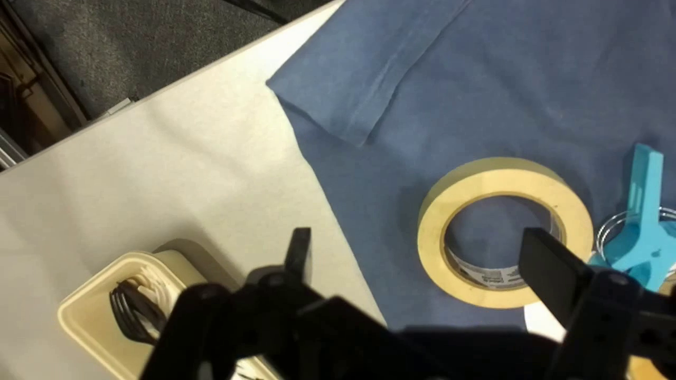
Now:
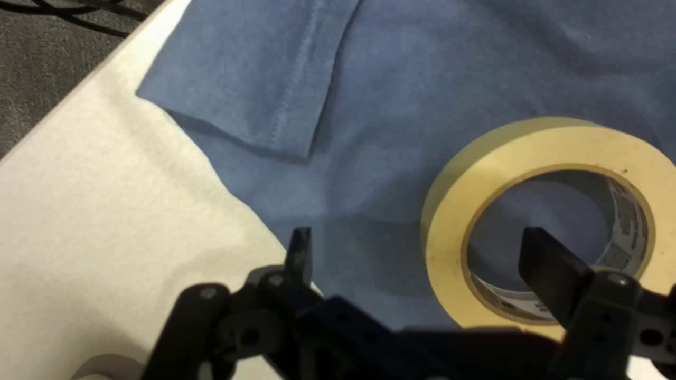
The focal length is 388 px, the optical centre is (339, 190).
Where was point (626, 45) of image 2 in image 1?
[583, 126]
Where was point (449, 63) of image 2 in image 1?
[467, 108]
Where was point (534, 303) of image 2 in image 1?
[482, 275]
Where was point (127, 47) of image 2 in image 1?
[260, 45]
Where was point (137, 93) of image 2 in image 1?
[266, 83]
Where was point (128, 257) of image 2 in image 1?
[218, 179]
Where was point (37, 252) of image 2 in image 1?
[158, 160]
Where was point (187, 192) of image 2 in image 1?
[271, 147]
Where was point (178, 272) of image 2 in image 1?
[249, 197]
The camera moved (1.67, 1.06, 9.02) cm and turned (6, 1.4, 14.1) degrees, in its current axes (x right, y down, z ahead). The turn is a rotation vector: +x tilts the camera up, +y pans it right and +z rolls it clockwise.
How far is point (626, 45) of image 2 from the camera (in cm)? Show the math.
Match in image 1: (583, 126)
Lens distortion: small
Corrected for the turn = (583, 126) rotated by (-6, -1.4, -14.1) degrees = (548, 113)
Parallax in x = 548 − 626 = -78 px
Pixels from centre = 548 − 339 = 209 px
Depth = (focal length × move right − pixels from centre × move ahead) ÷ parallax = (388 × 1.67 − 209 × 9.02) ÷ (-78) = (647.96 − 1885.18) ÷ (-78) = -1237.22 ÷ (-78) = 15.9 cm
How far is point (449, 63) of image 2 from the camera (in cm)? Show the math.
Match in image 1: (467, 108)
Lens distortion: small
Corrected for the turn = (467, 108) rotated by (-6, -1.4, -14.1) degrees = (436, 123)
Parallax in y = 123 − 63 = 60 px
Pixels from centre = 123 − 190 = -67 px
Depth = (focal length × move down − pixels from centre × move ahead) ÷ parallax = (388 × 1.06 − (-67) × 9.02) ÷ 60 = (411.28 − (-604.34)) ÷ 60 = 1015.62 ÷ 60 = 16.9 cm
